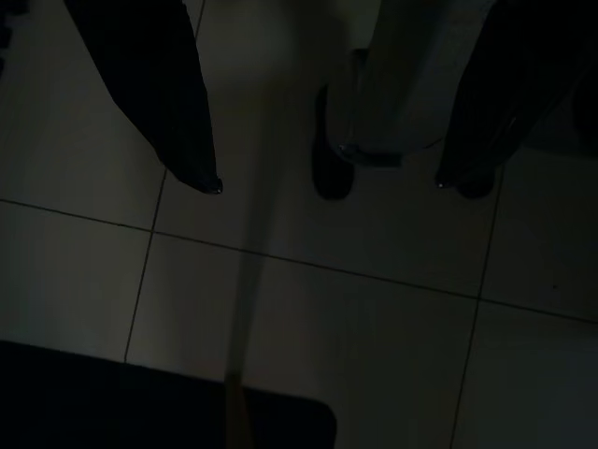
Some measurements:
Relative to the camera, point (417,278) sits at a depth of 26.2 inches.
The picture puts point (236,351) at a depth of 26.3 inches.
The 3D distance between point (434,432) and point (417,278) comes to 11.4 inches.
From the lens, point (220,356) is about 26.3 inches away.
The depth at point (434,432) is 26.8 inches.
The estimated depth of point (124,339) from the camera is 26.4 inches.
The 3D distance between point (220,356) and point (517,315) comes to 21.3 inches.
